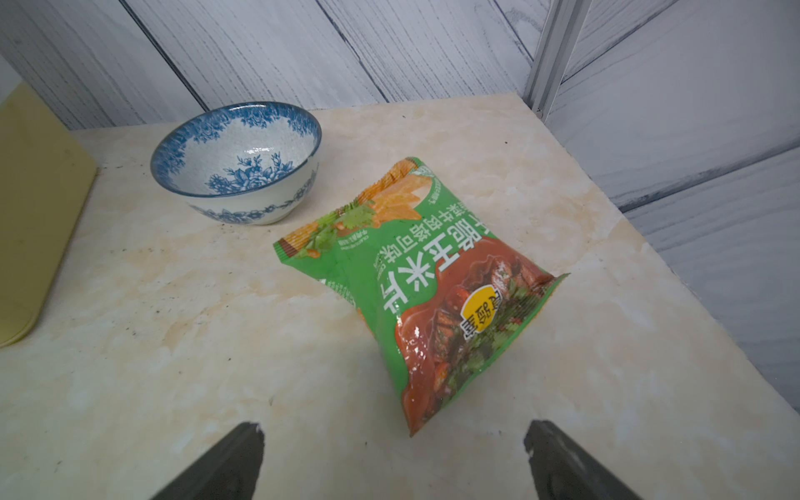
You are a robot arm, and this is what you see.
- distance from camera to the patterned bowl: 247mm
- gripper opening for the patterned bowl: 113mm
